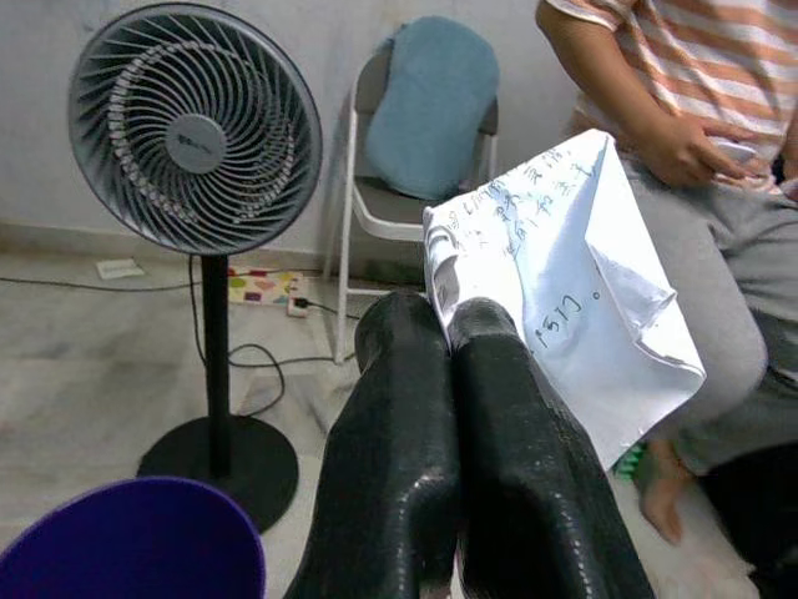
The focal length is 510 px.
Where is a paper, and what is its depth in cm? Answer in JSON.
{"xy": [550, 240], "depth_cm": 11.2}
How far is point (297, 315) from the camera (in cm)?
140.8
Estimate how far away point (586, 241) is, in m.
0.107
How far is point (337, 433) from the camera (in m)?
0.064
